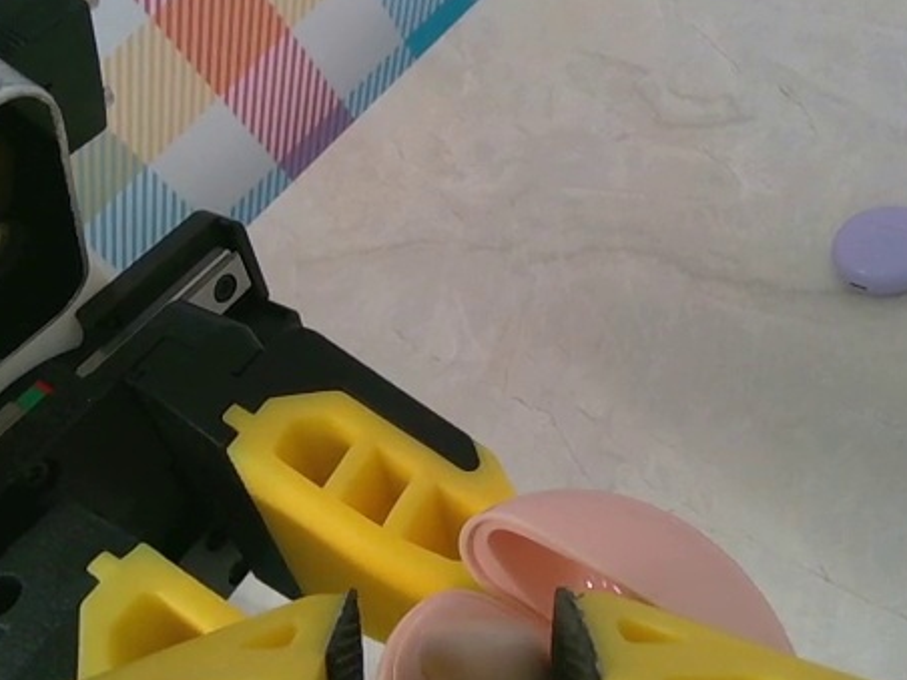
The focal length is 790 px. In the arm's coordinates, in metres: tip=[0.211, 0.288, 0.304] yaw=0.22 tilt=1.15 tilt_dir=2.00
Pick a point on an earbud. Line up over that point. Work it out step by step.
Earbud: at (490, 670)
Where the gripper would land: (478, 649)
Error right in the picture ≈ 0.001 m
Error up in the picture ≈ -0.002 m
Picture right, in the arm's axes = (cos(yaw), sin(yaw)) = (cos(0.22), sin(0.22)) = (0.976, 0.218)
Picture up, in the arm's axes = (-sin(yaw), cos(yaw)) = (-0.218, 0.976)
Move = error right × picture right + error up × picture up = 0.001 × (0.976, 0.218) + (-0.002) × (-0.218, 0.976) = (0.001, -0.002) m
Goal = tip + move = (0.211, 0.288) + (0.001, -0.002) = (0.212, 0.286) m
Distance to move = √(0.001² + (-0.002)²) = 0.002 m
Already lined up (within 0.02 m)? 0.002 < 0.02, so yes
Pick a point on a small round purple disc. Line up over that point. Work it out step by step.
Small round purple disc: at (887, 249)
Where the gripper would land: (478, 649)
Error right in the picture ≈ 0.118 m
Error up in the picture ≈ 0.245 m
Picture right, in the arm's axes = (cos(yaw), sin(yaw)) = (cos(0.22), sin(0.22)) = (0.976, 0.218)
Picture up, in the arm's axes = (-sin(yaw), cos(yaw)) = (-0.218, 0.976)
Move = error right × picture right + error up × picture up = 0.118 × (0.976, 0.218) + 0.245 × (-0.218, 0.976) = (0.062, 0.265) m
Goal = tip + move = (0.211, 0.288) + (0.062, 0.265) = (0.273, 0.553) m
Distance to move = √(0.062² + 0.265²) = 0.272 m
Already lined up (within 0.02 m)? 0.272 ≥ 0.02, so no
